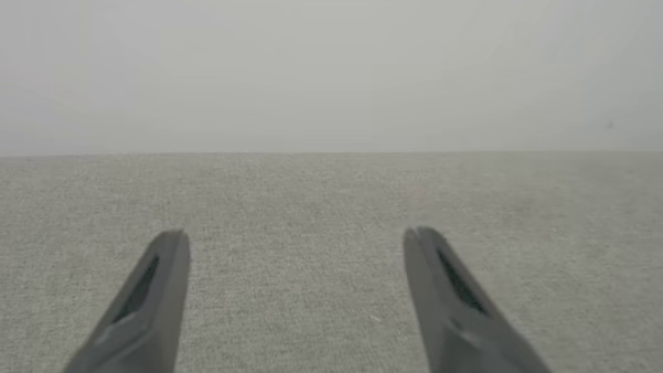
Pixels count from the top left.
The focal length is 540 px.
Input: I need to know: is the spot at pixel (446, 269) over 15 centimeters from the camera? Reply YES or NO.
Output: NO.
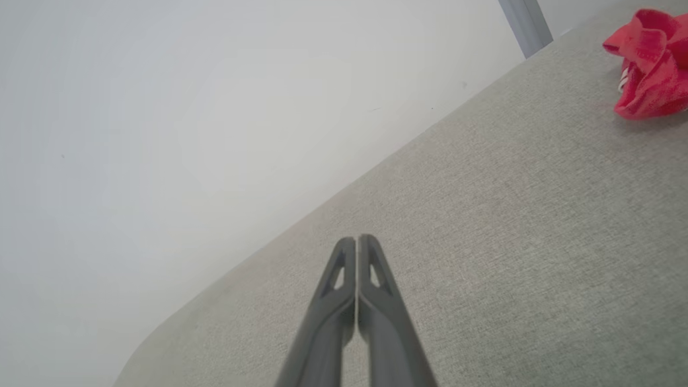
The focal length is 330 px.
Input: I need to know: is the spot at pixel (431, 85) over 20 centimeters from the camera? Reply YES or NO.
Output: YES.
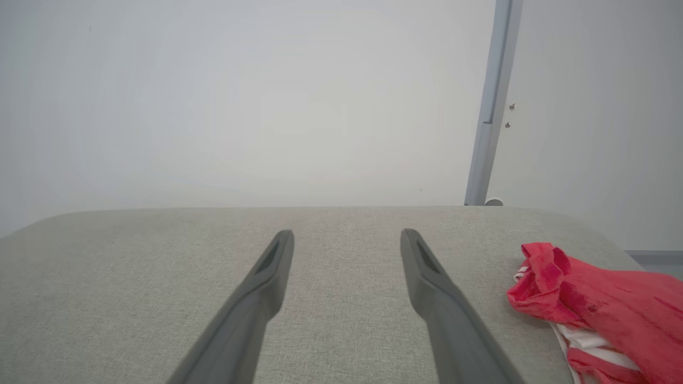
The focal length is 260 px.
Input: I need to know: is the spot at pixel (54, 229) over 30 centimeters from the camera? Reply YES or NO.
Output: YES.
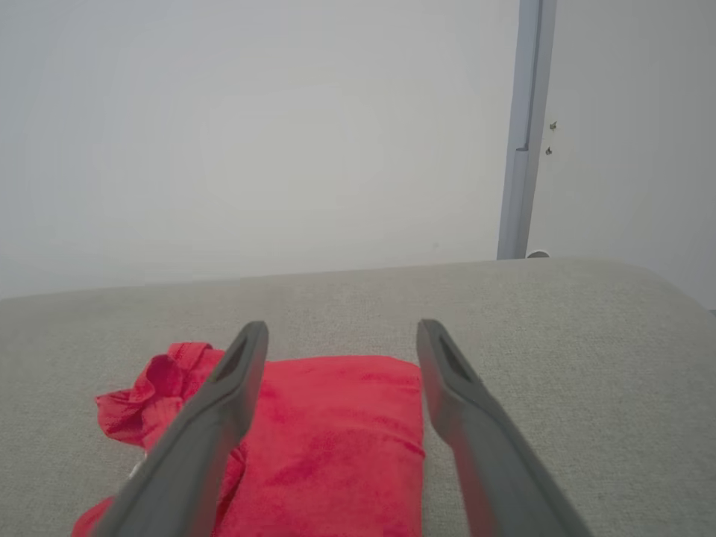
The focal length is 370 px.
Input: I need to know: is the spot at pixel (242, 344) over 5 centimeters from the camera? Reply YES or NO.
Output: YES.
